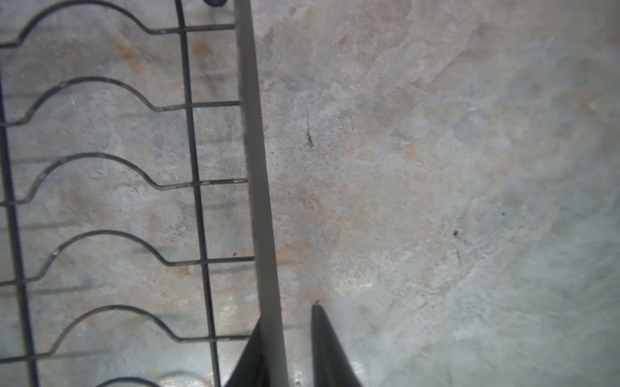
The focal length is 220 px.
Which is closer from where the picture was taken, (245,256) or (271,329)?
(271,329)

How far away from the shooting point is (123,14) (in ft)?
0.407

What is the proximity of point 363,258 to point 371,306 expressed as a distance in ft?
0.091

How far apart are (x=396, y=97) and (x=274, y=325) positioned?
0.438 ft

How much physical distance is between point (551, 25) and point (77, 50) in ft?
0.929

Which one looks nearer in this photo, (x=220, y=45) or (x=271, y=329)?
(x=271, y=329)

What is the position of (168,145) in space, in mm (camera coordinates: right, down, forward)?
(-72, -26, 125)

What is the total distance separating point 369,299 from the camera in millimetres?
132

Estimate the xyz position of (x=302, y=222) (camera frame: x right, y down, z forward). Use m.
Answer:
(0.005, 0.016, 0.131)

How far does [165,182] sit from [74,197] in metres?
0.052

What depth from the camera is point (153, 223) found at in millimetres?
125

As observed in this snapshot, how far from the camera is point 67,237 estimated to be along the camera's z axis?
4.89 inches

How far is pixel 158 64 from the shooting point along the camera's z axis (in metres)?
0.125

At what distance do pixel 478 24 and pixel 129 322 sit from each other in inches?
10.56

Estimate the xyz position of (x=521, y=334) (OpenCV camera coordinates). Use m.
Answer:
(0.141, 0.081, 0.134)

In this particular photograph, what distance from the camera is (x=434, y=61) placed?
0.437ft

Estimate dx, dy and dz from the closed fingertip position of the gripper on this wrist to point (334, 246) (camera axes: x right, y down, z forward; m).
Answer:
(0.026, -0.021, 0.037)

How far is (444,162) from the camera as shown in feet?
0.437

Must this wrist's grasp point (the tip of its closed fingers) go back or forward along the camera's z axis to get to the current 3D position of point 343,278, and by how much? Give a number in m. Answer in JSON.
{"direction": "forward", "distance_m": 0.038}

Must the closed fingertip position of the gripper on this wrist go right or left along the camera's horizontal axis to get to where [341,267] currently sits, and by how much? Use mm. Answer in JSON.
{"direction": "right", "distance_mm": 30}

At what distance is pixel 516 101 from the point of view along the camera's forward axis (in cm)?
13.4

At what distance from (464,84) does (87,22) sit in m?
0.225

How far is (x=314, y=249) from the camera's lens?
13.1 cm

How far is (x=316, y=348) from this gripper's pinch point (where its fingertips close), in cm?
1.9
